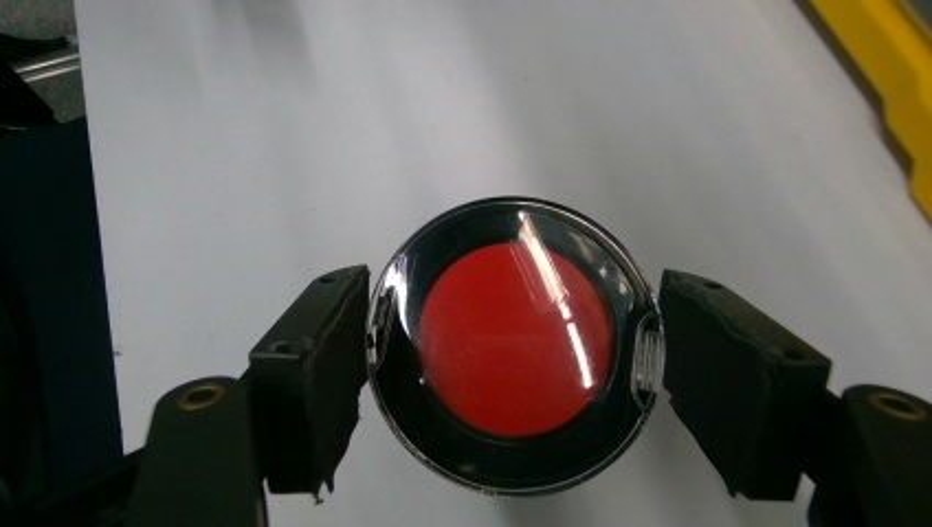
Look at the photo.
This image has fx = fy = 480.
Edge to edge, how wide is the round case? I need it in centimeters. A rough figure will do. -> Maybe 5 cm.
